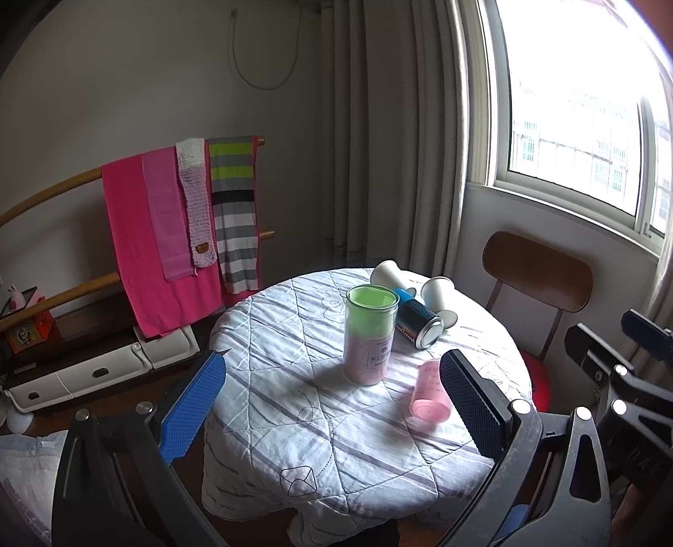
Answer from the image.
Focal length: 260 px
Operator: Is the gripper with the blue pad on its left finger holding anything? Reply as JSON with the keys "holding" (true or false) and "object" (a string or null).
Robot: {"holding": false, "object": null}
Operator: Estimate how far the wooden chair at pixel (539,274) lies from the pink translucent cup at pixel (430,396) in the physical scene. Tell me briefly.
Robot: Looks like 76.3 centimeters.
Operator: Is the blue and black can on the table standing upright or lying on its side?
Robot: Lying on its side
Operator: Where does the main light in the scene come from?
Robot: The window on the right
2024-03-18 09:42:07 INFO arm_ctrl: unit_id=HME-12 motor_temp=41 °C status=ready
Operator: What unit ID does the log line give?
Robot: HME-12
